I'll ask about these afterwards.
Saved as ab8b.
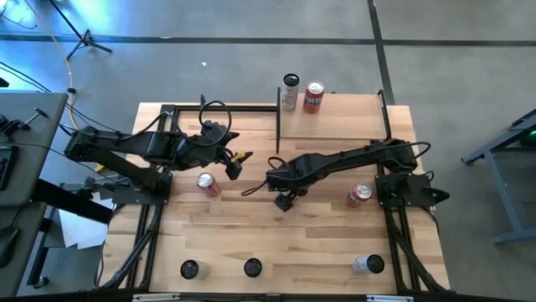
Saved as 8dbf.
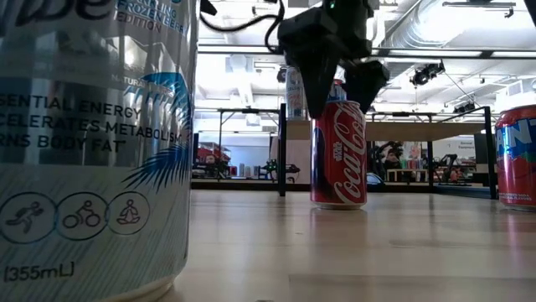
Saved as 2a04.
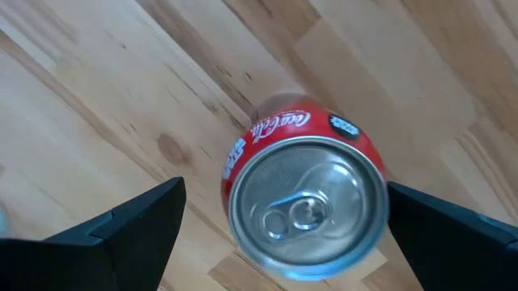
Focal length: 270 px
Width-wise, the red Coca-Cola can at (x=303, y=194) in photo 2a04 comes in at 6.2 cm.
